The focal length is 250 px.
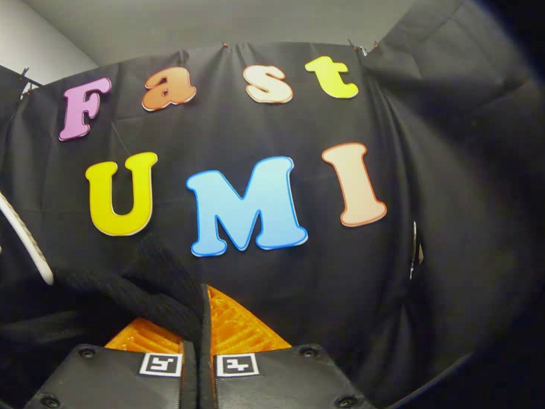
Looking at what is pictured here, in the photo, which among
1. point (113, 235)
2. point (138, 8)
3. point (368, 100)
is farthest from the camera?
point (138, 8)

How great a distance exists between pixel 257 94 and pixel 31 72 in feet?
8.06

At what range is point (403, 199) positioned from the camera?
744 mm

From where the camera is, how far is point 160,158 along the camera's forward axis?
730mm

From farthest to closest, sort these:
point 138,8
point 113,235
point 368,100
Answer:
1. point 138,8
2. point 368,100
3. point 113,235

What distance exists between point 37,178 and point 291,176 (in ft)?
3.35

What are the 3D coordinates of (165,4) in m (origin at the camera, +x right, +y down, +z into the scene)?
(-0.784, -2.112, 1.311)

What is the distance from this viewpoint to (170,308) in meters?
0.10

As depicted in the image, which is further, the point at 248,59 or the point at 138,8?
the point at 138,8

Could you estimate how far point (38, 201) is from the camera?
24.17 inches

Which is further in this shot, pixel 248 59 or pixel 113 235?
pixel 248 59

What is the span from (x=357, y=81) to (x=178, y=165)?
851 millimetres

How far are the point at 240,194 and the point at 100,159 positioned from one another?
0.54 meters

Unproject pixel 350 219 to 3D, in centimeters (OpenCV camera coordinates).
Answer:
(25.3, 5.6, 73.6)

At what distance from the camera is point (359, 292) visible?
27.46 inches

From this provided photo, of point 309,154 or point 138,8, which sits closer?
point 309,154

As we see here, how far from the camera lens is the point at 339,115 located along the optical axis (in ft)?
2.72

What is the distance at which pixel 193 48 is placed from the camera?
873 millimetres

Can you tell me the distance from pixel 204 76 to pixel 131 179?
1.885 ft

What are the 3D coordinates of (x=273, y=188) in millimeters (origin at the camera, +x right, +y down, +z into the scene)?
(3, -57, 742)

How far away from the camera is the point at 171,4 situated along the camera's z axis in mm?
1330

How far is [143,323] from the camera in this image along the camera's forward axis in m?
0.09

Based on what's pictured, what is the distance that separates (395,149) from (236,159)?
58.2 centimetres
